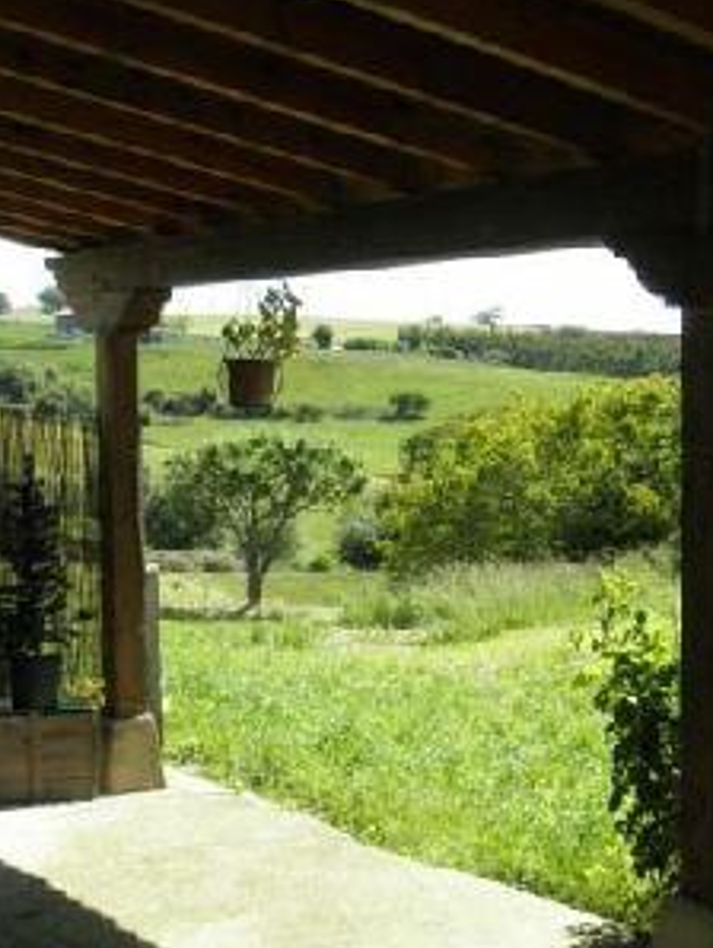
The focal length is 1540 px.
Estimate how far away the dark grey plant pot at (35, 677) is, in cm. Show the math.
Endpoints: (37, 652), (37, 711)
True size ≈ 27.1 cm
Apparent size = 711 - 652 = 59 px
Depth = focal length * true size / apparent size = 1540 * 27.1 / 59 = 707.4 cm
